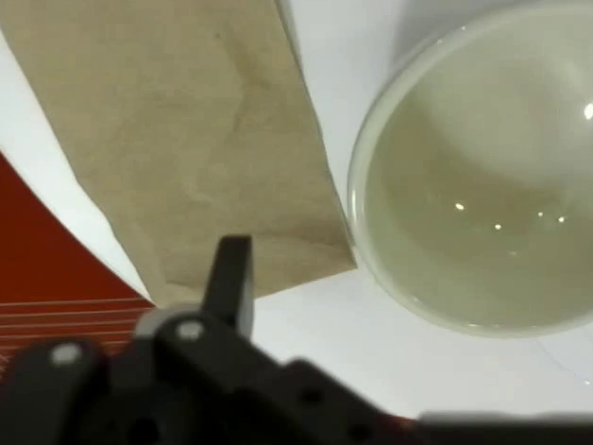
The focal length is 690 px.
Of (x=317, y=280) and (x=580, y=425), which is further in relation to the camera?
(x=317, y=280)

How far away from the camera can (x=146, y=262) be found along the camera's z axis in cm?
31.9

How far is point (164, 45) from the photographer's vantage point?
10.36 inches

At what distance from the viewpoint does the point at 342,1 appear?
0.257m

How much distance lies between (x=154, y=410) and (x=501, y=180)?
0.721 feet

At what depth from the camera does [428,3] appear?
258 millimetres

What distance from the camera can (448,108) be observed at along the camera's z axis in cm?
28.2

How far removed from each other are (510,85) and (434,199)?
2.22 inches

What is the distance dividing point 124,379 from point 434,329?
0.263 metres

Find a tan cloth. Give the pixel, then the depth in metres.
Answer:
[179, 96], 0.276 metres

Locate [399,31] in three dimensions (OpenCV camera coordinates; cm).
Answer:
(4.0, -7.4, 26.4)

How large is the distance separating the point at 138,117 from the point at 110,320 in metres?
0.400

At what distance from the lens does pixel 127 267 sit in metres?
0.322

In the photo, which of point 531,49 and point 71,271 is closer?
point 531,49

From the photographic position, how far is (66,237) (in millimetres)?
590

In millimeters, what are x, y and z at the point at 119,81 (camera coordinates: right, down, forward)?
(-69, -55, 271)

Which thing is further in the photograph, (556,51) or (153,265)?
(153,265)

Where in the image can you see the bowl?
(537, 172)

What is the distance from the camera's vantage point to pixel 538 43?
0.266 meters
